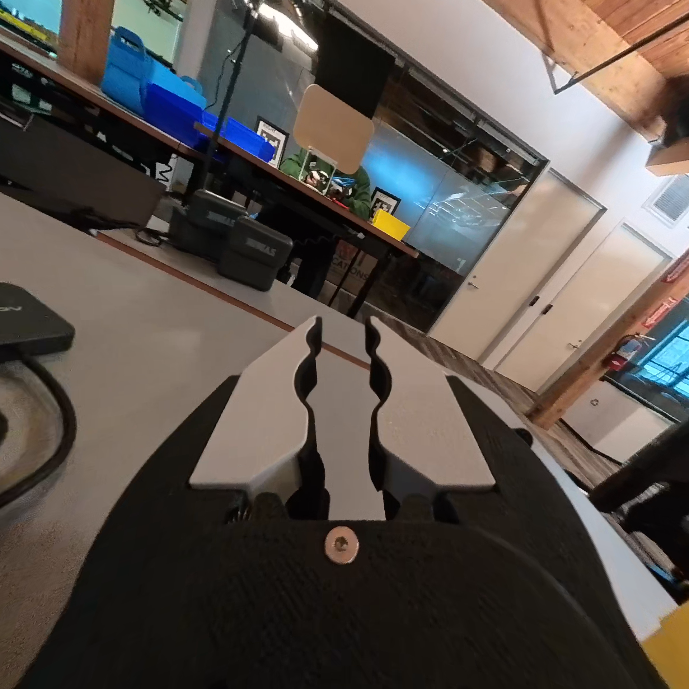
(1) Need depth of the grey table at [156, 357] from the camera. A rough figure will do.
Solution: 0.2 metres.
(2) Taking depth into account, what's the distance between the grey table at [156, 357] and pixel [678, 286]? A rough figure will do.
Solution: 3.8 metres.
(3) How far back from the lens is pixel [144, 382]? A rough figure will do.
Solution: 0.2 metres.
(4) i need the depth for pixel [448, 98]
A rough figure will do.
Solution: 3.1 metres.
(5) Which is nearest the camera out of pixel [370, 500] and pixel [430, 323]?
Solution: Pixel [370, 500].
